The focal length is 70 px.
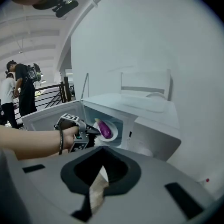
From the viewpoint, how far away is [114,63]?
0.51m

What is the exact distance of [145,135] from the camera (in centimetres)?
12.3

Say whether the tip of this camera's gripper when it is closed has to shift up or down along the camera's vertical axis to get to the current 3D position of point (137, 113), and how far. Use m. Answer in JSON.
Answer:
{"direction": "up", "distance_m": 0.050}

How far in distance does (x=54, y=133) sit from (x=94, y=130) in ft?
0.51

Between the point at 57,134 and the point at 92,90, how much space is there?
2.619 ft

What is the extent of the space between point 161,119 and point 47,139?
29.1cm

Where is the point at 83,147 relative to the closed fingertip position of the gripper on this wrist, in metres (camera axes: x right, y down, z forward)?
(-0.069, 0.059, 0.079)

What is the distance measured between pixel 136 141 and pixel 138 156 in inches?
3.06

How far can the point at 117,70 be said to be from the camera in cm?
51.1

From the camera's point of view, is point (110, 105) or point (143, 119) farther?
point (110, 105)

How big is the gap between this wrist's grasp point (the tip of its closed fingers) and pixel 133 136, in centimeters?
8.2

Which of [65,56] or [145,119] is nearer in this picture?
[145,119]

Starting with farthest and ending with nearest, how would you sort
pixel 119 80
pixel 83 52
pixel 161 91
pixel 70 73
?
pixel 70 73, pixel 83 52, pixel 119 80, pixel 161 91

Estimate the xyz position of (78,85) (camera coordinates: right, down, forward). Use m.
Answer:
(-0.644, -0.516, 1.143)

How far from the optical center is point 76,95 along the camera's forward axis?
4.561 feet

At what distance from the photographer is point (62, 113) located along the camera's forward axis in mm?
295

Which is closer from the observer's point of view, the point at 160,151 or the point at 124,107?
the point at 160,151

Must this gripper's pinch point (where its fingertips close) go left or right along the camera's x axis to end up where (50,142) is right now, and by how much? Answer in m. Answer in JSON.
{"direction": "left", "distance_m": 0.143}

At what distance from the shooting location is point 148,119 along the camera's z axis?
13.7 centimetres

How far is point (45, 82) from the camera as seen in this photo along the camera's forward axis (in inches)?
137.05

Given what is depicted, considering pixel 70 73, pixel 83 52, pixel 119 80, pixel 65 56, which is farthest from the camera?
pixel 70 73

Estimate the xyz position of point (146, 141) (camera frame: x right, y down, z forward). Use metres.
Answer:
(0.071, 0.058, 0.123)

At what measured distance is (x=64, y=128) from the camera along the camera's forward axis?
7.84 inches

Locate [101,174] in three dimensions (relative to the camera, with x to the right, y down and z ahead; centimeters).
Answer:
(-3.8, 26.9, 21.9)

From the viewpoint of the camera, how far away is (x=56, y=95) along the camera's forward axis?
202.8 cm

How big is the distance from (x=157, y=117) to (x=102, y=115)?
39.2 centimetres

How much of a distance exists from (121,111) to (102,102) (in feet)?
0.39
